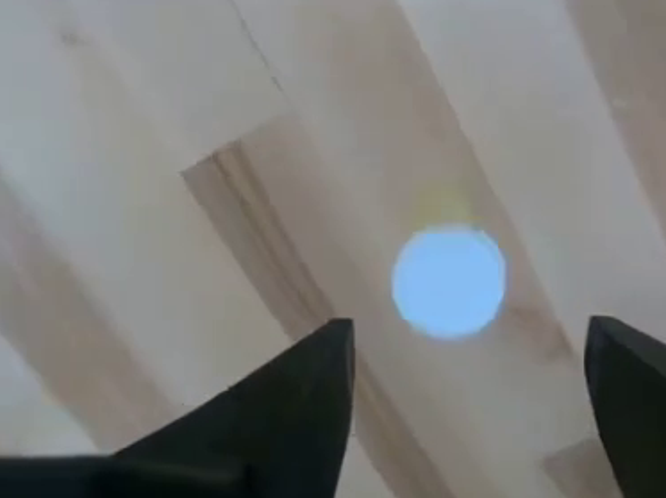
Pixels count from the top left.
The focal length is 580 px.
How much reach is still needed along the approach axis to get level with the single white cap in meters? 0.024
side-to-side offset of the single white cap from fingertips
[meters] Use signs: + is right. -0.004
